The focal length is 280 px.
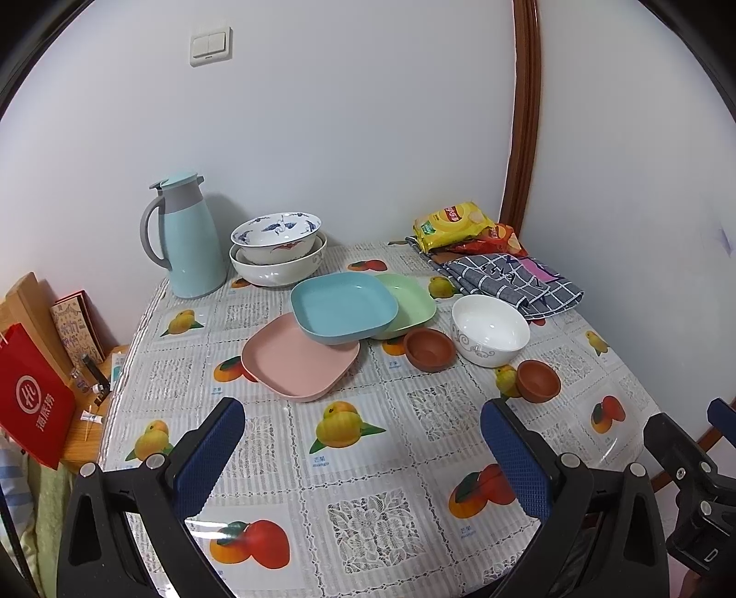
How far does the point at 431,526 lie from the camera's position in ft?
0.717

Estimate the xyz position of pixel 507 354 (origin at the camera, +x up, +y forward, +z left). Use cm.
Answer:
(-4.4, 33.4, -18.8)

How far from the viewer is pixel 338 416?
32.2 centimetres

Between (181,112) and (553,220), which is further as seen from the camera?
(553,220)

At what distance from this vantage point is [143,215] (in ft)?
1.185

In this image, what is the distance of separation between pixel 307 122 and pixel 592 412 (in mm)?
752

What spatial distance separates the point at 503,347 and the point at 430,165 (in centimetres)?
49.8

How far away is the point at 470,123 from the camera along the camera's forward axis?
0.578 metres

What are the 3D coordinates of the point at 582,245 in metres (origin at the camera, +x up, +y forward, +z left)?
(0.193, 0.548, -0.562)

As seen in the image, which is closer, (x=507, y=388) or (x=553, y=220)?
(x=507, y=388)

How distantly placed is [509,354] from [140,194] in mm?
784

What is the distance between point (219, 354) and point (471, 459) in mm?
371

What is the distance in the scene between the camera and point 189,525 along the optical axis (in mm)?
194

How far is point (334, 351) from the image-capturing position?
39.2 centimetres

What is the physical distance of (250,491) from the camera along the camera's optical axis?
238 mm

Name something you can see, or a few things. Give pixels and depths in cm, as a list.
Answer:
- blue jug (189,239): 43.6 cm

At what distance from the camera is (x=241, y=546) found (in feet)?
0.618

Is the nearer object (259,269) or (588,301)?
(259,269)
